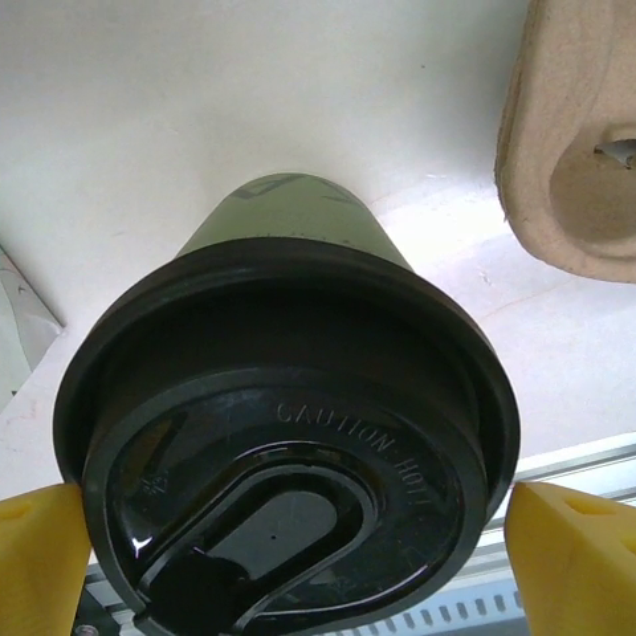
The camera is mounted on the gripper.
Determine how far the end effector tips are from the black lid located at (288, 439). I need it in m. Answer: The separation between the fingertips and the black lid located at (288, 439) measures 0.022 m.
